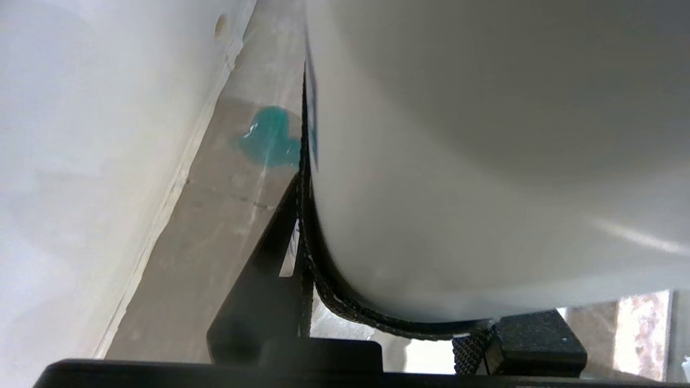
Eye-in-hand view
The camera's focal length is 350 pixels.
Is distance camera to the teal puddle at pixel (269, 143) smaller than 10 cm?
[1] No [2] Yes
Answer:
1
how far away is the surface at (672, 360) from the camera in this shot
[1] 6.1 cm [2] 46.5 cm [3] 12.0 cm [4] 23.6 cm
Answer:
4
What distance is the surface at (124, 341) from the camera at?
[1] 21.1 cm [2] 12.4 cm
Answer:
1
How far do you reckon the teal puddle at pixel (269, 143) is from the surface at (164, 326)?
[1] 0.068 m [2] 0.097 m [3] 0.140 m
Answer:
3
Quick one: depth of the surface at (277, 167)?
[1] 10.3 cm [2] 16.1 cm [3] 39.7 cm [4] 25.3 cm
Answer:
4
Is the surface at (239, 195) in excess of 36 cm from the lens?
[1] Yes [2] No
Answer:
2
